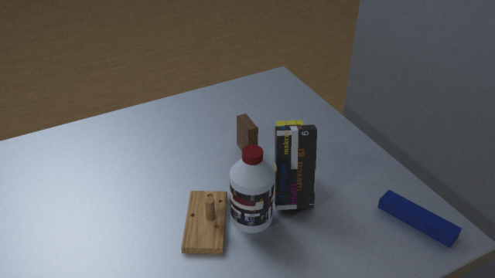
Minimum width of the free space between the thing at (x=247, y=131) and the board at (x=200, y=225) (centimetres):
9.9 cm
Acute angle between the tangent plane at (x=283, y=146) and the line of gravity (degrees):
16 degrees
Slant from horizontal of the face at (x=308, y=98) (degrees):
0 degrees
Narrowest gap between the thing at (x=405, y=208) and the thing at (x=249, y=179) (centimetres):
17.0 cm
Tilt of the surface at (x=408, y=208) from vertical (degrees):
89 degrees
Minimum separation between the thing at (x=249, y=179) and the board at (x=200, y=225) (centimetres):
0.8 cm
